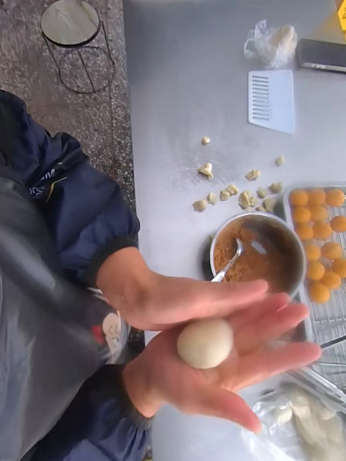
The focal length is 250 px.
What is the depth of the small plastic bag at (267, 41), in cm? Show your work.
Edges: (244, 44), (297, 44)
Real size ≈ 13.8 cm
Size in the image = 297 - 244 = 53 px
Depth = focal length · real size / size in the image = 250 · 13.8 / 53 = 65.1 cm
